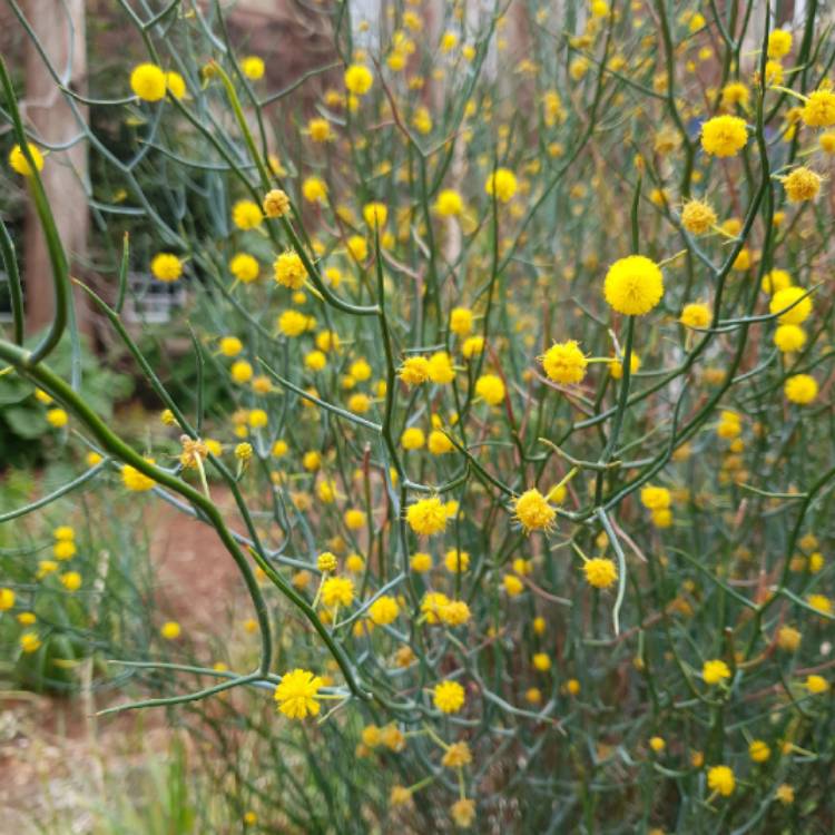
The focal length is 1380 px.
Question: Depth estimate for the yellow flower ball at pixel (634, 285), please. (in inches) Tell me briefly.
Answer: Along the camera's viewing axis, the yellow flower ball at pixel (634, 285) is 9.8 in out.

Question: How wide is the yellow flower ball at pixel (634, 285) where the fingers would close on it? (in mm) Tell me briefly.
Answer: To grasp the yellow flower ball at pixel (634, 285), the gripper must open about 11 mm.

